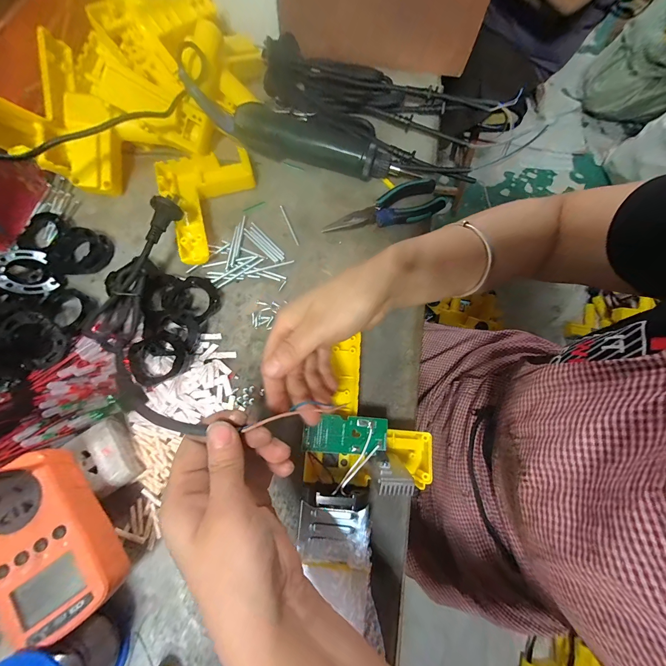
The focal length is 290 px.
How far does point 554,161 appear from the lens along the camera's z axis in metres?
1.50

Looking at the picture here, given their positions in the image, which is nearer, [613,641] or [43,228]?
[613,641]

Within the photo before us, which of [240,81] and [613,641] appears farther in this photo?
[240,81]

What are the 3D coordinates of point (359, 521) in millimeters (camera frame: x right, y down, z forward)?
(23, 162, 249)

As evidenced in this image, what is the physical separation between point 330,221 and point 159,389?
27.8 centimetres

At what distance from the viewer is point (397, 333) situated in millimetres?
325

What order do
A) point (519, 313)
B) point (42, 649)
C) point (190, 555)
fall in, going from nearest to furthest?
1. point (190, 555)
2. point (42, 649)
3. point (519, 313)

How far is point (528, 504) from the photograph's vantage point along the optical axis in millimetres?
227

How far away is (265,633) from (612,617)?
198 mm

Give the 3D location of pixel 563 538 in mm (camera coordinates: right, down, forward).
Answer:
(156, 139, 196)

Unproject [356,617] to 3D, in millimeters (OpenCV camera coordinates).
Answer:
(19, 228, 232)

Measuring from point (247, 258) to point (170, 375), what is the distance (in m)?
0.16

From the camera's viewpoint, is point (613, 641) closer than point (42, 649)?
Yes

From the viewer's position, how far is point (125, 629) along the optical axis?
0.803ft

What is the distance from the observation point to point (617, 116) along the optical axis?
5.145 ft

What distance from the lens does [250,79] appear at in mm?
413

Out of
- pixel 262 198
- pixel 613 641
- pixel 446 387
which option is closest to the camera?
pixel 613 641

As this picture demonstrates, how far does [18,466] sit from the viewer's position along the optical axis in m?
0.22

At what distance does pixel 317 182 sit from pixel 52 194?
34.7cm

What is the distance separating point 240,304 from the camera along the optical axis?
1.114 feet

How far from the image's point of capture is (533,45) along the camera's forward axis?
71.9cm

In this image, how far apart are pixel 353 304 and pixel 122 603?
12.91 inches

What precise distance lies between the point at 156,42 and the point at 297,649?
59.7 cm
